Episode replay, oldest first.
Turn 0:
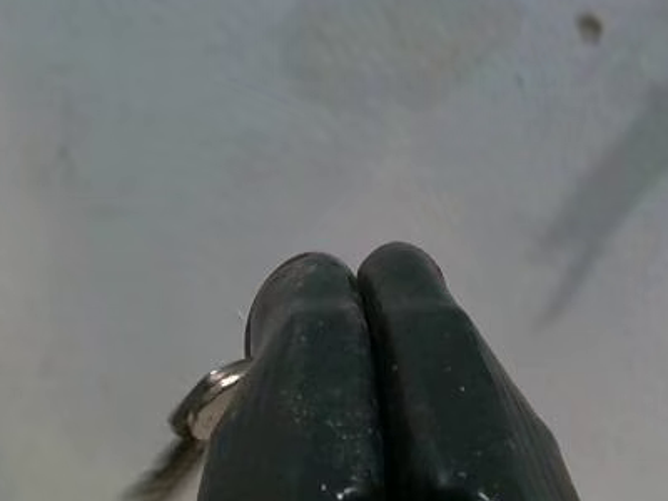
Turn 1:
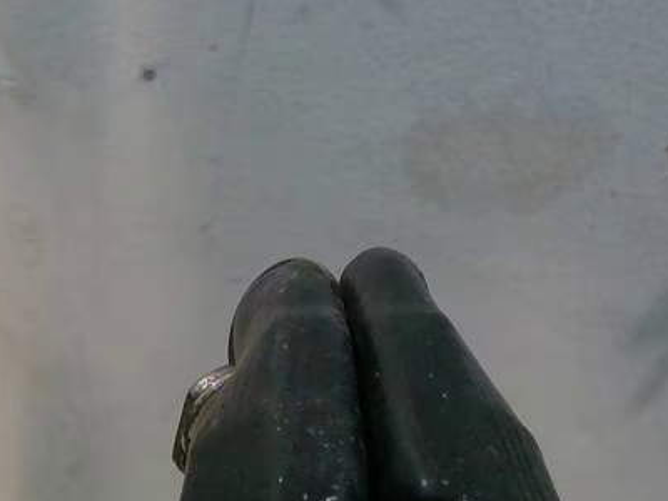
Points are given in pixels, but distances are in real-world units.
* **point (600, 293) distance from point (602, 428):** 57 mm
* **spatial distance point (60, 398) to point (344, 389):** 445 mm
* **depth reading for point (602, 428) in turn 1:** 274 mm
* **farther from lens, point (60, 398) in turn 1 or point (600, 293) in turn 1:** point (60, 398) in turn 1
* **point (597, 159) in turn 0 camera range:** 222 mm
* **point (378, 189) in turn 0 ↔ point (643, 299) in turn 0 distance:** 99 mm
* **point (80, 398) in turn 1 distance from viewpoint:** 447 mm
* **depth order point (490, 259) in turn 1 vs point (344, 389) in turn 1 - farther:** point (490, 259) in turn 1
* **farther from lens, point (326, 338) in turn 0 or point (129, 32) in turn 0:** point (129, 32) in turn 0
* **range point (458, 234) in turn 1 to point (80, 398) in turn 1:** 296 mm
